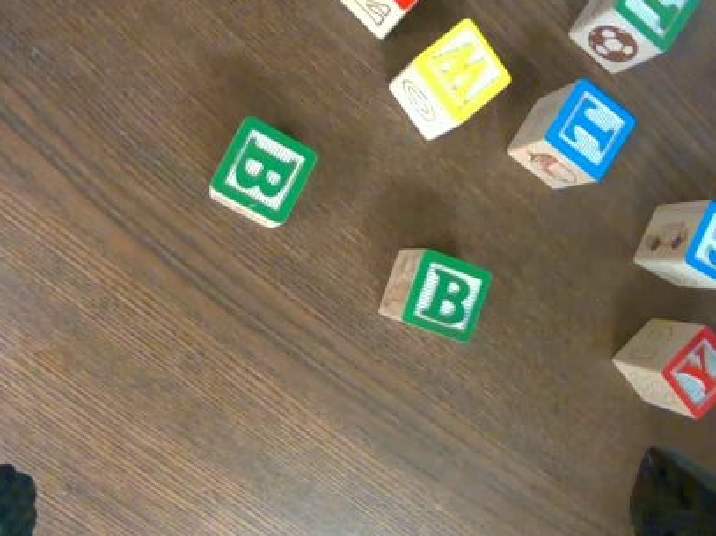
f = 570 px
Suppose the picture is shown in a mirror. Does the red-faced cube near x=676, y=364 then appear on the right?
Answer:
no
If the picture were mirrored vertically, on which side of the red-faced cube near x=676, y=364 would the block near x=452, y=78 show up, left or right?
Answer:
left
